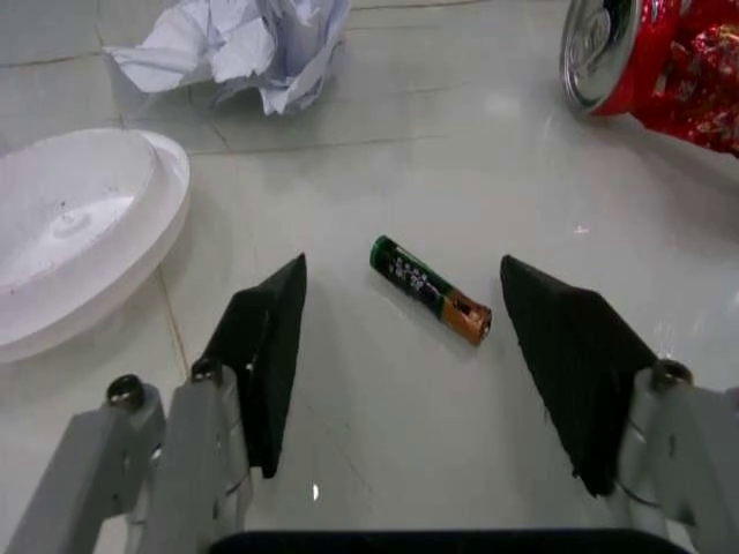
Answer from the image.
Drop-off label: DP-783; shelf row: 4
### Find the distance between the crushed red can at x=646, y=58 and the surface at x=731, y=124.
3.6 centimeters.

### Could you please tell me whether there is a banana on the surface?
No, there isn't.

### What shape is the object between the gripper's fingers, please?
Cylindrical.

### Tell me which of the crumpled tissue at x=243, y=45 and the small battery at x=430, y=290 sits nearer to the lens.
The small battery.

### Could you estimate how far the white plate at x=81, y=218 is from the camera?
15.1 centimeters.

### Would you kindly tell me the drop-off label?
DP-783

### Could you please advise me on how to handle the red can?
Please grip it gently and watch for any sharp edges where the metal is crumpled.

